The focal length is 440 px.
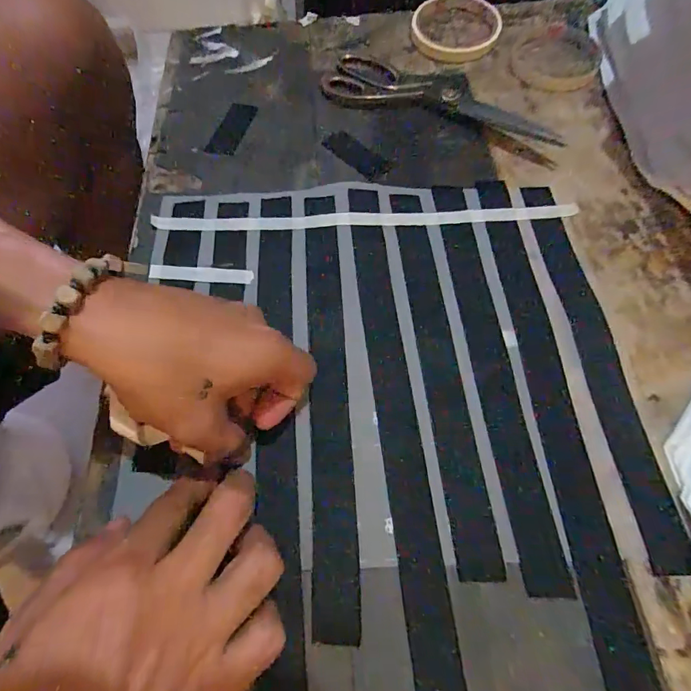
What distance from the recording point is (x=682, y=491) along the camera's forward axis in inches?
11.26

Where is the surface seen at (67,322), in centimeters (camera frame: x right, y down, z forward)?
(-11.4, -1.0, 17.1)

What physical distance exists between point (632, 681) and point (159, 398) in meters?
0.270

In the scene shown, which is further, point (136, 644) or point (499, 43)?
point (499, 43)

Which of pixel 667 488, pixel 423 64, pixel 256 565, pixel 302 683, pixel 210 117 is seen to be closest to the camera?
pixel 256 565

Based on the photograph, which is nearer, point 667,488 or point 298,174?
point 667,488

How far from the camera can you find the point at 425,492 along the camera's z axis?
0.285m

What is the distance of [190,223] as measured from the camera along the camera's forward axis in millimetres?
340

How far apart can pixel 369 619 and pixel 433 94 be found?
0.415 metres

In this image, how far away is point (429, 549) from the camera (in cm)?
26.8

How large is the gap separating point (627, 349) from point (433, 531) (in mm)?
186

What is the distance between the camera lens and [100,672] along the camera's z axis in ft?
0.558

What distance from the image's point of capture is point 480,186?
377 mm

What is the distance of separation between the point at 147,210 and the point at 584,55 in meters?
0.444

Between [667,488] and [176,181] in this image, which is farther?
[176,181]

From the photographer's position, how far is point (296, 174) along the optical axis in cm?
37.1

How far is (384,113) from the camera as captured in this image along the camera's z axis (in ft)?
1.311

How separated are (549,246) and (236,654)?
1.090 ft

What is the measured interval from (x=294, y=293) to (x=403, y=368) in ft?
0.345

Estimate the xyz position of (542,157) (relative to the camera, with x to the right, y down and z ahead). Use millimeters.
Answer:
(168, -164, 387)

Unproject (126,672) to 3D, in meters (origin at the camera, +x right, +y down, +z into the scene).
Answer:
(-0.084, 0.123, 0.172)

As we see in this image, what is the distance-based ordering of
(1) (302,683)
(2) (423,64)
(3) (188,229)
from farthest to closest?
1. (2) (423,64)
2. (3) (188,229)
3. (1) (302,683)

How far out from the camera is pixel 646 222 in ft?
1.214
